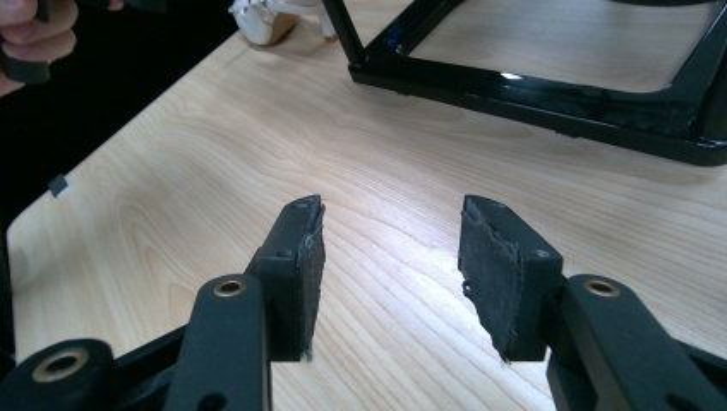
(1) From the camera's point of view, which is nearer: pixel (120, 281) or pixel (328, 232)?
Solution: Pixel (328, 232).
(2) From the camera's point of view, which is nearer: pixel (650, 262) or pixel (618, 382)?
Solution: Pixel (618, 382).
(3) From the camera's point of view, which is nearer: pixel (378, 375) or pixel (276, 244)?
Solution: Pixel (276, 244).
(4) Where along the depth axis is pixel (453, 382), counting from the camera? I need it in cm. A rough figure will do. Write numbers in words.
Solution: Sixteen centimetres.
